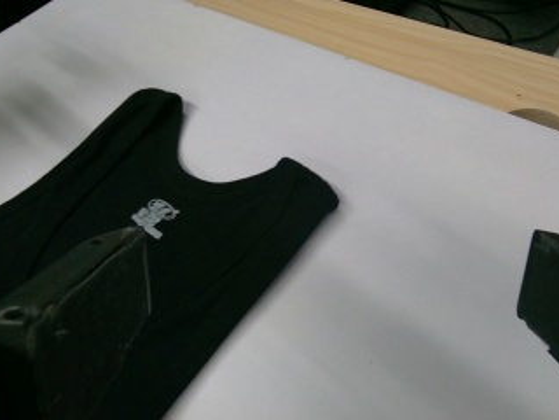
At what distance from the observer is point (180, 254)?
9.27 inches

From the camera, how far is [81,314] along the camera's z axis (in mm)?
62

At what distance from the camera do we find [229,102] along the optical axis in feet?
1.013

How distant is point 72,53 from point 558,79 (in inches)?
17.95

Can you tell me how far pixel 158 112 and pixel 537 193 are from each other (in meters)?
0.274

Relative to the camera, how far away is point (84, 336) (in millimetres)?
62

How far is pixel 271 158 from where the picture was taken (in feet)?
0.873

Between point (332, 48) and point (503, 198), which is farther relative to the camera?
point (332, 48)

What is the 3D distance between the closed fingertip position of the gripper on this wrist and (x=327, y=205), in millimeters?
120

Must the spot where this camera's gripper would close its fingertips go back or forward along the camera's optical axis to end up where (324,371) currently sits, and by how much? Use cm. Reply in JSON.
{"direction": "forward", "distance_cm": 7.2}

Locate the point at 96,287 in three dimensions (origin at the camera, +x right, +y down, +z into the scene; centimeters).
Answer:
(-3.1, 1.3, 6.5)

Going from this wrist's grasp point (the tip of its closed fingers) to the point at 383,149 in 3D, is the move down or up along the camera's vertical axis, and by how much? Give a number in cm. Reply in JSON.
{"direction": "up", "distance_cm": 4.7}

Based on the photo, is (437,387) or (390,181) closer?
(437,387)

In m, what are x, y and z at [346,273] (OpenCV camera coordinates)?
(0.037, 0.035, 0.208)

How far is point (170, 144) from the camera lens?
0.292 meters

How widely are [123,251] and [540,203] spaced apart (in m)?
0.221

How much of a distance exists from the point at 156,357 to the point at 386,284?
128mm

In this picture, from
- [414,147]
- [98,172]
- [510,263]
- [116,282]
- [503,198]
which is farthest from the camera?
[98,172]

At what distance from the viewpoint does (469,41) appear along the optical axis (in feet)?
1.056

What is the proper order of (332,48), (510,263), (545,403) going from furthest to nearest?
(332,48) → (510,263) → (545,403)

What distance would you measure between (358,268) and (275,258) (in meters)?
0.048

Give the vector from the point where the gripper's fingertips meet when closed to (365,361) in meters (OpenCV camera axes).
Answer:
(0.028, 0.067, 0.070)

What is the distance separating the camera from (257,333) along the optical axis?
20.1 centimetres

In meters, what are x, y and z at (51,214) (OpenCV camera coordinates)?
(-0.163, 0.003, 0.278)

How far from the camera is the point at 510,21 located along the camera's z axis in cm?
129.5

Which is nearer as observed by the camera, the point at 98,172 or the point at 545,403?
the point at 545,403

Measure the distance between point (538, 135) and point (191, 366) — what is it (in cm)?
24.5
